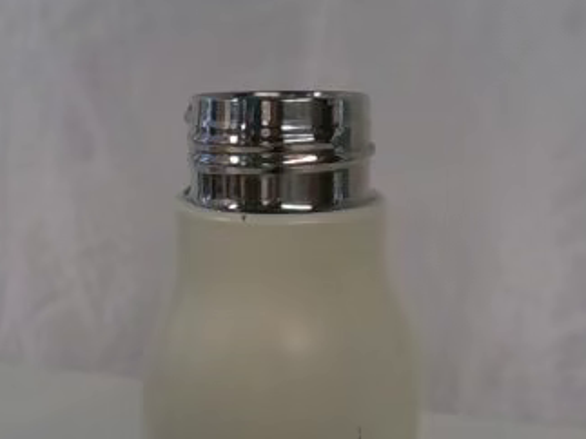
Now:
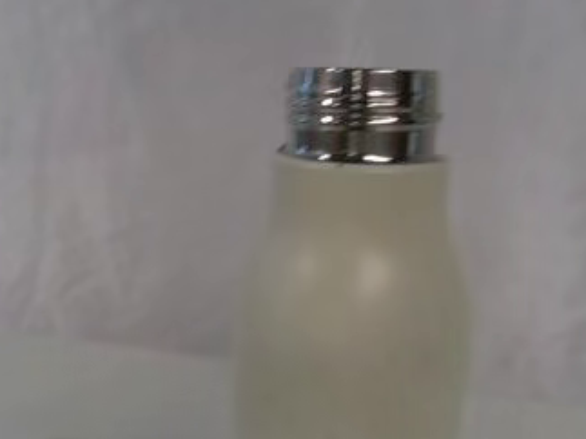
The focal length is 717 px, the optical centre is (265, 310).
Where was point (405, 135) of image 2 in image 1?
[329, 175]
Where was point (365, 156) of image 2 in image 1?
[281, 204]
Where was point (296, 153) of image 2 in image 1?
[201, 201]
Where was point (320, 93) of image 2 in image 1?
[223, 129]
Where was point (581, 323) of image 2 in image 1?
[571, 338]
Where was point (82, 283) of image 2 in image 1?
[50, 306]
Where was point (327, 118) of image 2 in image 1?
[234, 159]
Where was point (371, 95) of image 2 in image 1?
[284, 129]
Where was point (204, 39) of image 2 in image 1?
[165, 48]
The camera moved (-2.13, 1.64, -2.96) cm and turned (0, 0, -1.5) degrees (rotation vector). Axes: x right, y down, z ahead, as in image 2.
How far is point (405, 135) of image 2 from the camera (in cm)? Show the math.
Same point in image 1: (329, 175)
Lens distortion: small
Corrected for the turn = (329, 175) rotated by (0, 0, 1.5) degrees = (333, 177)
Disparity in x = 333 - 405 = -72 px
Pixels from centre = 333 - 265 = 68 px
Depth = (focal length * move right - pixels from centre * move ahead) / disparity = (717 * (-2.13) - 68 * (-2.96)) / (-72) = (-1527.21 - (-201.28)) / (-72) = -1325.93 / (-72) = 18.4 cm
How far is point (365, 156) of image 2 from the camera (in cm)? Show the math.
Same point in image 1: (281, 204)
Lens distortion: small
Corrected for the turn = (281, 204) rotated by (0, 0, 1.5) degrees = (284, 204)
Disparity in x = 284 - 365 = -81 px
Pixels from centre = 284 - 265 = 19 px
Depth = (focal length * move right - pixels from centre * move ahead) / disparity = (717 * (-2.13) - 19 * (-2.96)) / (-81) = (-1527.21 - (-56.24)) / (-81) = -1470.97 / (-81) = 18.2 cm
